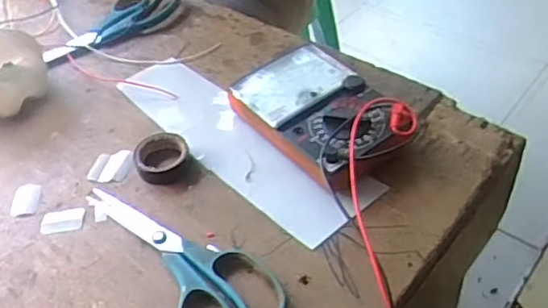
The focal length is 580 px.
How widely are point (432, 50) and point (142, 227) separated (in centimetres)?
138.5

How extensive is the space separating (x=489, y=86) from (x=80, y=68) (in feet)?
4.115

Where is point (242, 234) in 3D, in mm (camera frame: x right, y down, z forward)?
(-25, 63, 455)

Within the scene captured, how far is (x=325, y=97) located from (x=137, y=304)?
236 mm

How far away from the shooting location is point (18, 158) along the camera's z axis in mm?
539

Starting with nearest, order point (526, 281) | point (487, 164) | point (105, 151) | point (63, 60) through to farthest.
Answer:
point (487, 164)
point (105, 151)
point (63, 60)
point (526, 281)

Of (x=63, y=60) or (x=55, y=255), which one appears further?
(x=63, y=60)

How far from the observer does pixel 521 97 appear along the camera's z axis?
160.1 cm

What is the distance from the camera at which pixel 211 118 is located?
0.556 meters

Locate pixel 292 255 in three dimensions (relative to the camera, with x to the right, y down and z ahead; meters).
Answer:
(0.014, 0.077, 0.436)

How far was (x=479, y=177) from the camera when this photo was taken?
18.74 inches

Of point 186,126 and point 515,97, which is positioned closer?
point 186,126

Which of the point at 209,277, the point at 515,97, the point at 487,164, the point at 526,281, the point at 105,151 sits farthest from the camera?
the point at 515,97

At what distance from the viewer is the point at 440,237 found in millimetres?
434

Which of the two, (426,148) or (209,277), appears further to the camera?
(426,148)

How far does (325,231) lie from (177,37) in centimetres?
33.2

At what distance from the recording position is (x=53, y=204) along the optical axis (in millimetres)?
497

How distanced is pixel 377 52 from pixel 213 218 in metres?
1.396

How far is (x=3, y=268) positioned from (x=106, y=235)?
8.2 cm

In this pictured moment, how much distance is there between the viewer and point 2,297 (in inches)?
17.08

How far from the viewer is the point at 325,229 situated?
0.450 m

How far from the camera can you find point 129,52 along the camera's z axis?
65.2 centimetres

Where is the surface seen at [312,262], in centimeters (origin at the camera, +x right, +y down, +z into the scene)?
(2.9, 8.1, 43.1)
